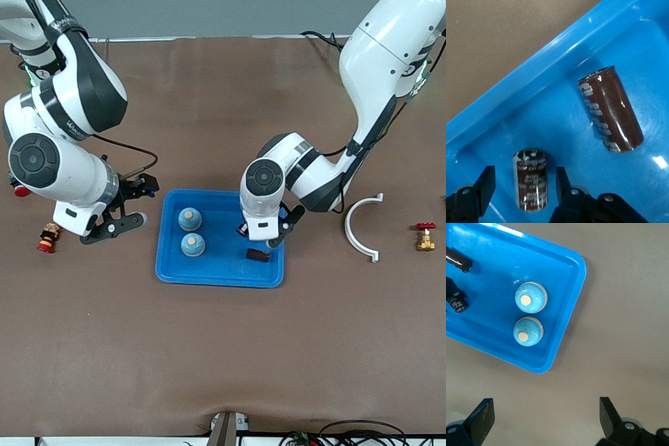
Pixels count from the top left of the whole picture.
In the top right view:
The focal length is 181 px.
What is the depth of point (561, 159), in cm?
16.9
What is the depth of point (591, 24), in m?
0.112
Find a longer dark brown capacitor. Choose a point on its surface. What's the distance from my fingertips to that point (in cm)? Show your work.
Where the fingertips would meet: at (525, 181), depth ≈ 16.4 cm
Longer dark brown capacitor: at (610, 109), depth ≈ 12.8 cm
Forward = object depth - fingertip depth = 12.8 - 16.4 = -3.6 cm
Right of the fingertips ≈ 6.3 cm
Down from the fingertips ≈ -6.5 cm
Total distance = √(forward² + right² + down²) = √((-3.6)² + 6.3² + (-6.5)²) = 9.7 cm
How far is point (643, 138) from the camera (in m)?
0.135
